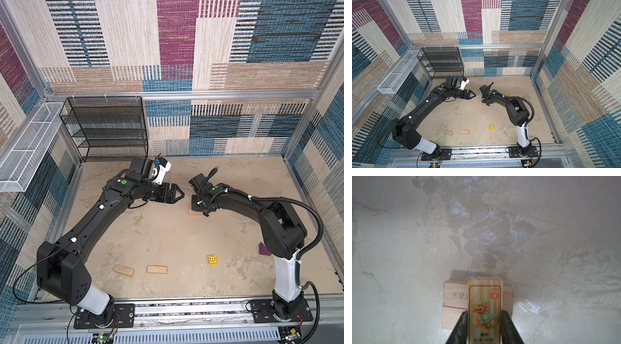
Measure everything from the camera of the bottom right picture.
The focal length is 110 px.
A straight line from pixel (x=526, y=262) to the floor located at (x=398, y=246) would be 15.8 cm long.
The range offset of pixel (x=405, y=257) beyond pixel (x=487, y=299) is 4.6 cm.
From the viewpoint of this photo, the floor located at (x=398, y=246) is 13.5 cm away.
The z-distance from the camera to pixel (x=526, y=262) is 12.3 cm.
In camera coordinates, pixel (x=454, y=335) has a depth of 6.7 cm.
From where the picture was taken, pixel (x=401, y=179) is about 13.0 cm away.
